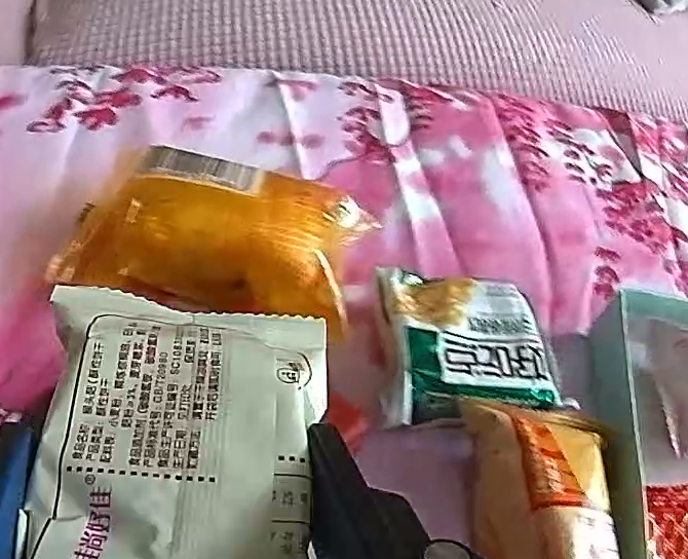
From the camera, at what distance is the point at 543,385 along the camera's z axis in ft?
0.695

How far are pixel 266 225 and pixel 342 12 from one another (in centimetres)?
24.4

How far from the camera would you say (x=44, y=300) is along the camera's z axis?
0.712ft

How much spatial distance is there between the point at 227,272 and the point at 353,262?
0.062 meters

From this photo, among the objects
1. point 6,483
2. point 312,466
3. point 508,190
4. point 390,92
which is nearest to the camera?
point 6,483

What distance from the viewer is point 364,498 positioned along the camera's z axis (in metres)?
0.097

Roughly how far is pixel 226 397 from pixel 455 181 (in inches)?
8.76

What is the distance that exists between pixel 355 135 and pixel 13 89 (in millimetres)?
183

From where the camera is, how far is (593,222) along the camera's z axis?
316 millimetres

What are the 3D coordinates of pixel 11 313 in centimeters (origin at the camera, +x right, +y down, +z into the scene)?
(-12.1, 1.3, 20.9)

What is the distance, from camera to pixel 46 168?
0.257 meters

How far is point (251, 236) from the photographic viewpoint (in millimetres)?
215

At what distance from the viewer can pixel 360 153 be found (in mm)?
308

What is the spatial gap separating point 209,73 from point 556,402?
24.9cm

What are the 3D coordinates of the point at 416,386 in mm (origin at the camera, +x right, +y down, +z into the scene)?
(25, 35, 206)

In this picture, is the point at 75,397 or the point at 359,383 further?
the point at 359,383

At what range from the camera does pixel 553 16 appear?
45.0 cm

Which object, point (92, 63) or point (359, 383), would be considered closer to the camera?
point (359, 383)

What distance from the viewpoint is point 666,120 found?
420 mm

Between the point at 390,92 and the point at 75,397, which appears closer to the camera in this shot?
the point at 75,397

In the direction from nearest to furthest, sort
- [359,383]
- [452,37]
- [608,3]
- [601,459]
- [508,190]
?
1. [601,459]
2. [359,383]
3. [508,190]
4. [452,37]
5. [608,3]

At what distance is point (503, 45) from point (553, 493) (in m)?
0.335

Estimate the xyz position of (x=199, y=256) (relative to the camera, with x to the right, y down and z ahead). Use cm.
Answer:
(-5.0, -0.8, 21.6)
